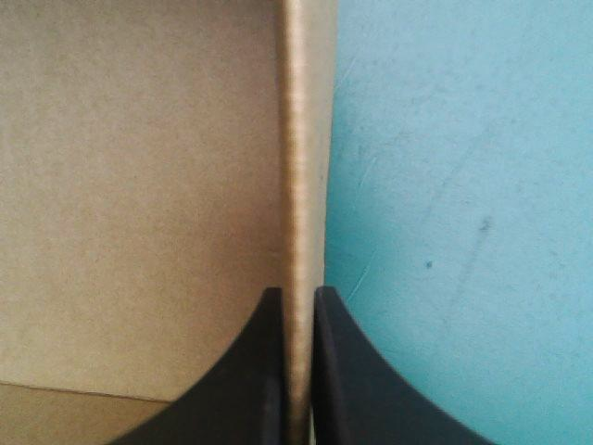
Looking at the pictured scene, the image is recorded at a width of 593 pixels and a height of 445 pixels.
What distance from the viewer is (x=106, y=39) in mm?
162

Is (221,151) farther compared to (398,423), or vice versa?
(221,151)

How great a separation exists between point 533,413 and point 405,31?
22.7 cm

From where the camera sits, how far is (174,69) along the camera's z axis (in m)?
0.161

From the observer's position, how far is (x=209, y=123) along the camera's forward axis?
0.541 ft

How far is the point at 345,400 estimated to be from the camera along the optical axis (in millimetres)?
71

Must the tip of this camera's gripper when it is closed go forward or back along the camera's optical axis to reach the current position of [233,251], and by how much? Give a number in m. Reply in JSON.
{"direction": "forward", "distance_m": 0.053}

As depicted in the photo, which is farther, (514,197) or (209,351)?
(514,197)

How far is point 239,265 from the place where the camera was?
0.580 feet

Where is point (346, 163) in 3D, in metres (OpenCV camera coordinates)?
(0.030, -0.022, 0.268)

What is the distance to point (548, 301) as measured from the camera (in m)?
0.258

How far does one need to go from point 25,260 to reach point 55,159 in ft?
0.153

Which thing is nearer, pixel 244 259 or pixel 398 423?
pixel 398 423

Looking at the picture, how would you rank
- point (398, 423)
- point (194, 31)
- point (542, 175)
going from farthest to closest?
point (542, 175), point (194, 31), point (398, 423)

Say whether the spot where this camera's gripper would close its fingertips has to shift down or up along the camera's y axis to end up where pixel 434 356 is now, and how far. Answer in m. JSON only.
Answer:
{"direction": "down", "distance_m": 0.058}

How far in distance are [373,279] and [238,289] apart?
0.114 m

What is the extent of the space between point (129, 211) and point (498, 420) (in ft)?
0.762

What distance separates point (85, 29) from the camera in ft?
0.532

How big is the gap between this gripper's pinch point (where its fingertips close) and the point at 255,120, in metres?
0.074

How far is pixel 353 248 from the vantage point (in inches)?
10.63

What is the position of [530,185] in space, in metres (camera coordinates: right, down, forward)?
(0.131, -0.008, 0.257)

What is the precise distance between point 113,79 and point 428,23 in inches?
6.89

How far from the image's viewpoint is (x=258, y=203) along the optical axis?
0.556ft

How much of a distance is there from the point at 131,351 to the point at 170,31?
0.422 ft

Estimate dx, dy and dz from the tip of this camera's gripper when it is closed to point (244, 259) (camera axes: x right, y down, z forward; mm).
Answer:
(-21, -10, 54)

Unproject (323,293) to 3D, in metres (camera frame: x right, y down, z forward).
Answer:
(0.007, 0.023, 0.114)

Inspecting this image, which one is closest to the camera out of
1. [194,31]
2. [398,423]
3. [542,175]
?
[398,423]
